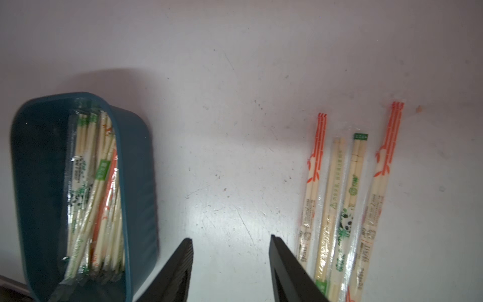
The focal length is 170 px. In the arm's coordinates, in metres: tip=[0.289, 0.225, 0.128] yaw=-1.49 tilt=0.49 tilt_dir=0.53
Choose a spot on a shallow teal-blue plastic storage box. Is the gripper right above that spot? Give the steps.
Shallow teal-blue plastic storage box: at (39, 126)
Spot straight below the gripper: (257, 193)
Gap right in the image ~ -0.284 m
Gap up in the image ~ 0.075 m
Image right, in the arm's axes = (cos(yaw), sin(yaw)) = (cos(-1.49), sin(-1.49)) = (0.081, -0.997)
Image up, in the arm's axes = (-sin(yaw), cos(yaw)) = (0.997, 0.081)
Move = gap right * image right + gap up * image up = -0.284 * (0.081, -0.997) + 0.075 * (0.997, 0.081) = (0.052, 0.289) m
Target = tip + move = (0.289, 0.225) + (0.052, 0.289) = (0.341, 0.514) m
Distance to move = sqrt(0.052**2 + 0.289**2) = 0.294 m
Lined up (within 0.02 m)? 0.294 >= 0.02, so no
